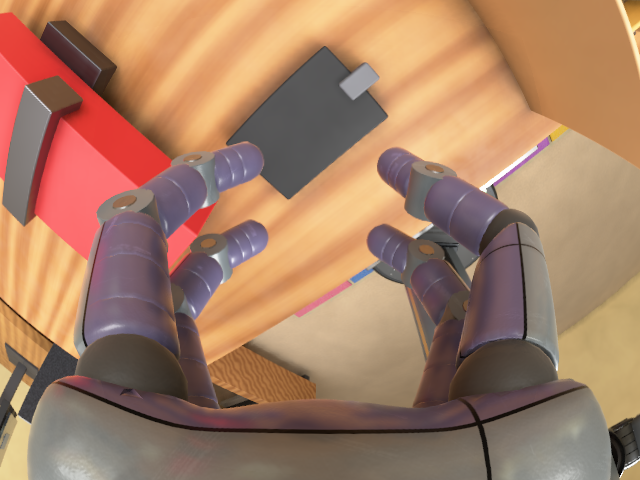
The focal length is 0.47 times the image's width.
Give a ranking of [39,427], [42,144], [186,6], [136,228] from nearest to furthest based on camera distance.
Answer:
[39,427] → [136,228] → [42,144] → [186,6]

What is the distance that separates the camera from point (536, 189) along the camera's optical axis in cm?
124.3

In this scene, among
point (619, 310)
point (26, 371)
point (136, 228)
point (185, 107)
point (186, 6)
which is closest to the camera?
point (136, 228)

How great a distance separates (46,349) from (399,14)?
60.39 inches

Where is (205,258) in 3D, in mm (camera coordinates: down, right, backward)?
(9, -53, -131)

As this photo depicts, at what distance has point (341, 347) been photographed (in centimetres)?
195.5

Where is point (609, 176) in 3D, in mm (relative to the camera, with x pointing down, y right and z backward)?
(-379, 1729, -1157)

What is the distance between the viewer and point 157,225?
0.263ft

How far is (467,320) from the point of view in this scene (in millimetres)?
60

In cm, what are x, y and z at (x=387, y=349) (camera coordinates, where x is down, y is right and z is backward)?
(77.5, 47.8, -198.1)

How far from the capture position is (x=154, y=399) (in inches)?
1.36

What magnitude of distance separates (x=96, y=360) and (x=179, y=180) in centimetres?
7.6

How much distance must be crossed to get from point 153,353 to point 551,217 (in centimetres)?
186.9

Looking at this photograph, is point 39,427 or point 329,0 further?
point 329,0

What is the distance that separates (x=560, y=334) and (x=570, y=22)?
9.918 feet

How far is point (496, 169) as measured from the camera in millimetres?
273

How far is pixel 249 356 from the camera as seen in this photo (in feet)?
5.732

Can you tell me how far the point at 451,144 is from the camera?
260 mm

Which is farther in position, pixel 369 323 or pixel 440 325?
pixel 369 323

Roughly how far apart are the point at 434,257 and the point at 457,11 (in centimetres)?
22.1

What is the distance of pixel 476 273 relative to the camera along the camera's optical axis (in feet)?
0.237

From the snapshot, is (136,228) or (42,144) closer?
(136,228)

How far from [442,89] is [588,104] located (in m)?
0.130
